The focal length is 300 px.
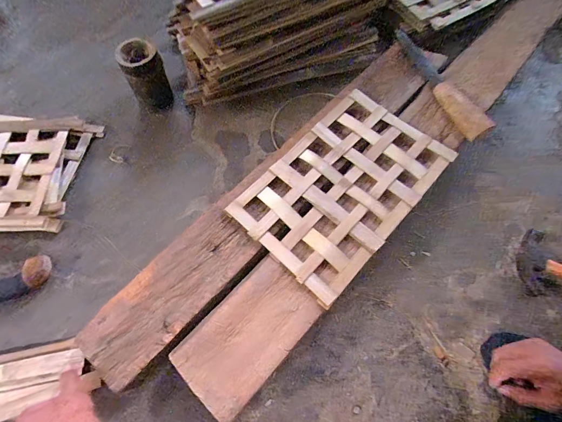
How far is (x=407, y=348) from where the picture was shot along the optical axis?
465 millimetres

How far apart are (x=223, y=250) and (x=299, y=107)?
370 millimetres

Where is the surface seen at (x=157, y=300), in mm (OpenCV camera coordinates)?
(-184, 133, 449)

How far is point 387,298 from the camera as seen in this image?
1.613 feet

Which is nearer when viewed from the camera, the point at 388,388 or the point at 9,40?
the point at 388,388

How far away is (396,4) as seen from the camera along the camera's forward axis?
632 millimetres

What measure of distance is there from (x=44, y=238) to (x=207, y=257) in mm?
303

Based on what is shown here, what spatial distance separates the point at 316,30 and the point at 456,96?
299 mm

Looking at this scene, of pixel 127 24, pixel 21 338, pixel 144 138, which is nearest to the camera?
pixel 21 338

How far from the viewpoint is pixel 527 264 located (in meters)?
0.509

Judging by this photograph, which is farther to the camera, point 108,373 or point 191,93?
point 191,93

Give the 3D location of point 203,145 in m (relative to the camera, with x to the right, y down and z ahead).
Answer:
(-0.156, -0.132, 0.608)

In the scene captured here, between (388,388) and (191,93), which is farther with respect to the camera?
(191,93)

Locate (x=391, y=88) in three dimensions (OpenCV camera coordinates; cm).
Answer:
(22.5, -24.8, 61.4)

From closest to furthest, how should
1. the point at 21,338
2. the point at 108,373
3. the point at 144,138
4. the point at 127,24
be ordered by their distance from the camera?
the point at 108,373 < the point at 21,338 < the point at 144,138 < the point at 127,24

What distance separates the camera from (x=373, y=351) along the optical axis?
46.2 centimetres

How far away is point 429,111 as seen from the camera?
0.565m

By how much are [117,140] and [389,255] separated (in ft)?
1.868

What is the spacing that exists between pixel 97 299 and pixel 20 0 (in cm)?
72.5

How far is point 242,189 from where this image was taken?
1.714 feet

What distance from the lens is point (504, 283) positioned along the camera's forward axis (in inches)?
19.81

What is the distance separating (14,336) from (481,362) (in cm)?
71.7

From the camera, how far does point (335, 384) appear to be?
44.9cm
